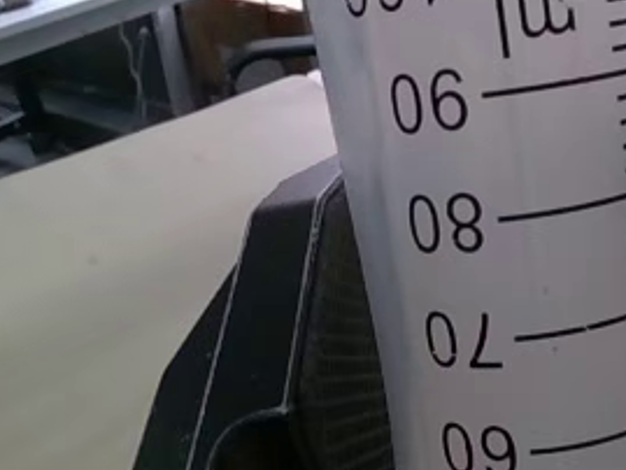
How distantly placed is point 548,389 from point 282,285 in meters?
0.02

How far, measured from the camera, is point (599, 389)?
7.6 centimetres

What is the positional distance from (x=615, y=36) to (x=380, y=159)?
2.2 centimetres

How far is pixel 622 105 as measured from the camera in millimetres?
69

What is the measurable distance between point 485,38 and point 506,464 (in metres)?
0.04

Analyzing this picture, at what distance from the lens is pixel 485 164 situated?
71mm

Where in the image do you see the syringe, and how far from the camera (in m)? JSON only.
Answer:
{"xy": [508, 157], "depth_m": 0.071}

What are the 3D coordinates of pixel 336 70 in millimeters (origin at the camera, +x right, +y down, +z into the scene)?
(2, -14, 77)

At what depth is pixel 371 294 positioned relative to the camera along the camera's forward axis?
0.269 ft

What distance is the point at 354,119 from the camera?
7.8cm

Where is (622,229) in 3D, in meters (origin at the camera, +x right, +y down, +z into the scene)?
(0.025, 0.000, 0.072)

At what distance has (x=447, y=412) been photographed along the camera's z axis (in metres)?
0.08

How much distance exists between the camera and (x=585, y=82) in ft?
0.22

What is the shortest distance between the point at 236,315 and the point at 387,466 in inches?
0.80

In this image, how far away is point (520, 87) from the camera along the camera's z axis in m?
0.07
